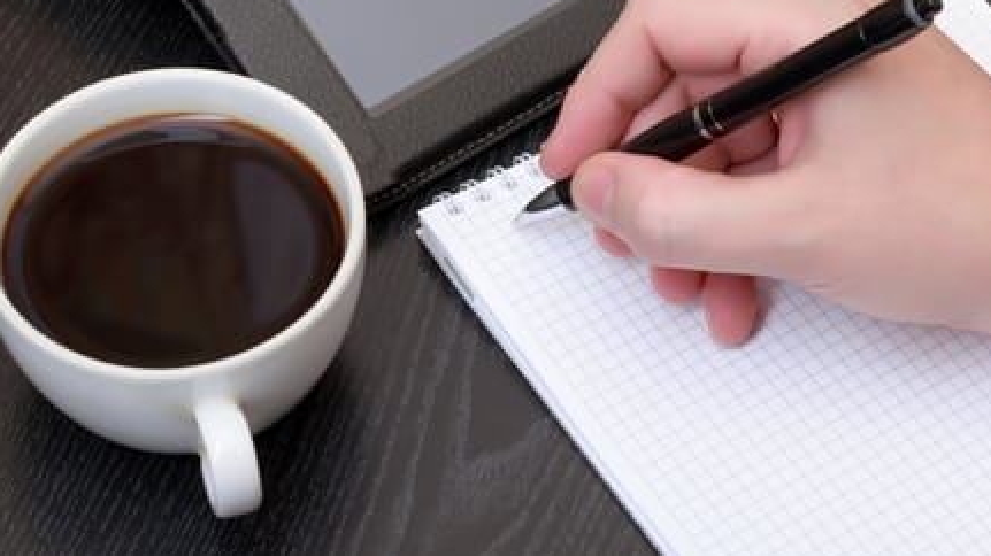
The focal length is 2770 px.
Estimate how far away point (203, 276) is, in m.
0.690
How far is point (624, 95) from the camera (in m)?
0.740
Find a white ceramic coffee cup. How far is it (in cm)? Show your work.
Pixel: (203, 387)
Edge pixels: (134, 74), (226, 515)
Size in pixels = sqrt((226 - 134)^2 + (515 - 74)^2) = 450 px
Real size ≈ 10.9 cm
Depth = focal length * real size / size in pixels = 2770 * 10.9 / 450 = 67.1 cm
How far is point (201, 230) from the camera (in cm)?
69.7
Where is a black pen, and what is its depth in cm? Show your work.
Pixel: (771, 88)
Edge pixels: (523, 212), (936, 1)
Size in pixels = sqrt((936 - 523)^2 + (212 - 1)^2) = 464 px
Real size ≈ 11.4 cm
Depth = focal length * real size / size in pixels = 2770 * 11.4 / 464 = 68.1 cm
